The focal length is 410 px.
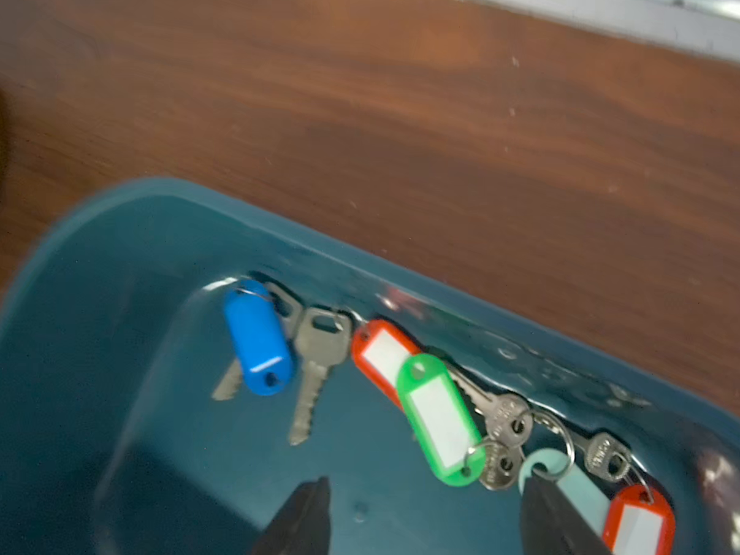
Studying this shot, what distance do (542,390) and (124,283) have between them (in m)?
0.171

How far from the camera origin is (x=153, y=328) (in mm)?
193

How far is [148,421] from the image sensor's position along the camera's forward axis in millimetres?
195

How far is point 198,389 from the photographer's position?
0.638 feet

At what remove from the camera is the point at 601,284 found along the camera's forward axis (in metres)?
0.168

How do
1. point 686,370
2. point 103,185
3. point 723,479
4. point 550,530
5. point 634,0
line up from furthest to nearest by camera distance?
point 103,185, point 634,0, point 686,370, point 723,479, point 550,530

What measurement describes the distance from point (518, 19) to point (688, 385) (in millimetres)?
178

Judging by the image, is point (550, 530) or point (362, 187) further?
point (362, 187)

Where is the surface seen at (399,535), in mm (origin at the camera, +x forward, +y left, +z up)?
(164, -12, -95)

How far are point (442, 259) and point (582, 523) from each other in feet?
0.399

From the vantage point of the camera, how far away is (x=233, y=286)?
196mm

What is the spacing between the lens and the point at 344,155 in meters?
0.211

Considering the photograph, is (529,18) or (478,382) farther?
(529,18)

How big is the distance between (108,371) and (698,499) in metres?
0.231

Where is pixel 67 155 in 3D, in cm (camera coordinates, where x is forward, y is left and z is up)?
(25.5, 17.5, 6.7)

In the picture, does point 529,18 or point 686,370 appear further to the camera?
point 529,18

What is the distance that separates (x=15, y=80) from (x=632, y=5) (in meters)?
0.359

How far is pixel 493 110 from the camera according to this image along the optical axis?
0.647 feet

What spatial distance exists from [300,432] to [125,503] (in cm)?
8.2

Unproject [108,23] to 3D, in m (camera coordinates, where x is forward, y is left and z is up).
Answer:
(0.270, 0.162, 0.148)

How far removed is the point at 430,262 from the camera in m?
0.187

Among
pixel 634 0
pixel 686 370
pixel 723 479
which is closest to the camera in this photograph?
pixel 723 479

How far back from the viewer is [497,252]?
0.594 ft
